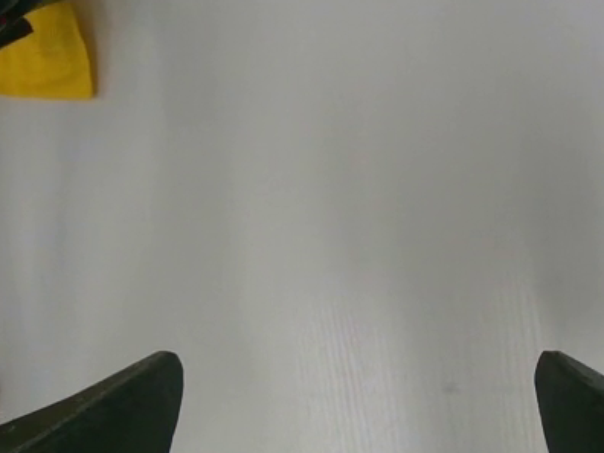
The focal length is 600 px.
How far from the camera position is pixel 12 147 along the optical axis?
56.7 centimetres

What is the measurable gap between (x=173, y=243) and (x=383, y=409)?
0.200 metres

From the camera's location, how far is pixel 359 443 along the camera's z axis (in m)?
0.358

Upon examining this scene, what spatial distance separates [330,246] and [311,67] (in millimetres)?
114

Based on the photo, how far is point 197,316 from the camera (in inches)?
17.15

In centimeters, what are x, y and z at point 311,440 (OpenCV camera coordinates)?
(0.6, 13.8, 37.7)

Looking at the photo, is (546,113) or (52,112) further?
(52,112)

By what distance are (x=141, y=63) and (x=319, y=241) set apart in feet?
0.689

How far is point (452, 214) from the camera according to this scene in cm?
33.1

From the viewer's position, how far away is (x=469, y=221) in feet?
1.068

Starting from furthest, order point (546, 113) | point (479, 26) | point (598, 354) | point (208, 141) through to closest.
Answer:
point (208, 141) → point (479, 26) → point (546, 113) → point (598, 354)

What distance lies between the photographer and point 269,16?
0.410 meters

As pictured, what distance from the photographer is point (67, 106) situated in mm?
526

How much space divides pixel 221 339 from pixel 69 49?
269 millimetres

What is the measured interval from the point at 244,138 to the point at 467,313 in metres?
0.193

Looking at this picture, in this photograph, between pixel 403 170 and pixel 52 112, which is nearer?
pixel 403 170

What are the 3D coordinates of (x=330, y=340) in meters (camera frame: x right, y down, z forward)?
(0.018, 0.072, 0.372)

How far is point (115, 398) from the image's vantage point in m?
0.111

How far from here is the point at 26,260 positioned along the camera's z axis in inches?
21.71

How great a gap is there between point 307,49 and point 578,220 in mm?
201

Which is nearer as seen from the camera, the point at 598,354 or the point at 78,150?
the point at 598,354

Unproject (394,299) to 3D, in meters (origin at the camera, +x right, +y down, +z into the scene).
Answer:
(0.055, 0.043, 0.349)

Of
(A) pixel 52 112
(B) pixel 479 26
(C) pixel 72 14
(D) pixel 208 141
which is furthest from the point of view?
(A) pixel 52 112
